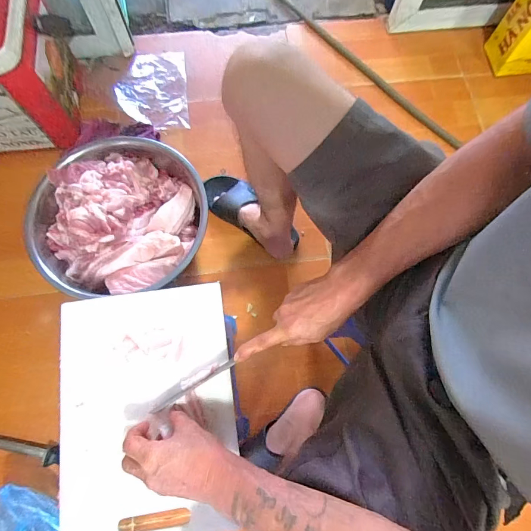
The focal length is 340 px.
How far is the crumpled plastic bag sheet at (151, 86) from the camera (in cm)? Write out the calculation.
Opposite edges: (159, 53), (158, 130)
Real size ≈ 21.2 cm
Apparent size = √((159 − 158)² + (130 − 53)²) = 77 px
Depth = focal length × real size ÷ apparent size = 340 × 21.2 ÷ 77 = 93.6 cm
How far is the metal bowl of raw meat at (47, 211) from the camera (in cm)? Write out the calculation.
Opposite edges: (24, 220), (207, 220)
Real size ≈ 40.8 cm
Apparent size = 207 − 24 = 183 px
Depth = focal length × real size ÷ apparent size = 340 × 40.8 ÷ 183 = 75.8 cm
